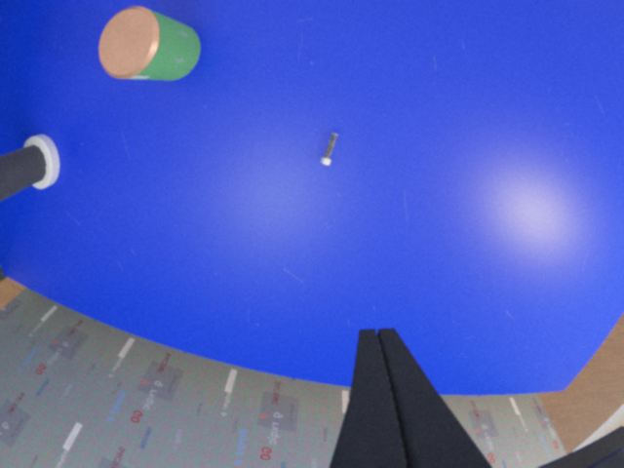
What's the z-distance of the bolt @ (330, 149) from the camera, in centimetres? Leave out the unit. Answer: 35.0
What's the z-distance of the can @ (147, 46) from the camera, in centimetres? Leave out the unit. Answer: 21.4
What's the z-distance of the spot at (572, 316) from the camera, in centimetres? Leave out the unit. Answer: 46.1
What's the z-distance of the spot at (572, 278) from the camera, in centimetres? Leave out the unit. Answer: 42.2
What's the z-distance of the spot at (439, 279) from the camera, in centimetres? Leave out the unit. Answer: 42.9
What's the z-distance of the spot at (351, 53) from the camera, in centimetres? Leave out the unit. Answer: 30.9
